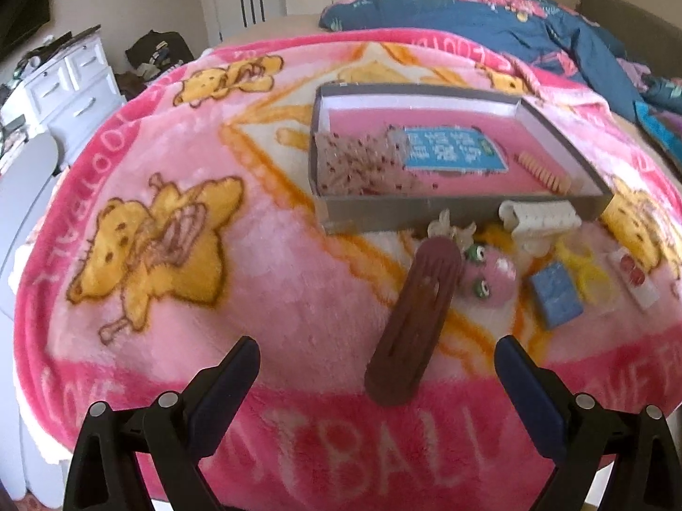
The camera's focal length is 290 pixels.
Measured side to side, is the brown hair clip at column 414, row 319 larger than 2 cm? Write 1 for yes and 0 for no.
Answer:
1
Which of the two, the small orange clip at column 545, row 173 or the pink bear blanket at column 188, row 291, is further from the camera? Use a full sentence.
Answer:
Comparing the pink bear blanket and the small orange clip at column 545, row 173, the more distant object is the small orange clip.
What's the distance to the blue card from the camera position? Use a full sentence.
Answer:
Along the camera's viewing axis, the blue card is 29.6 cm out.
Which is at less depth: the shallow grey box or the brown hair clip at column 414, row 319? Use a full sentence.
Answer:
Between the shallow grey box and the brown hair clip at column 414, row 319, the one that comes first in depth is the brown hair clip.
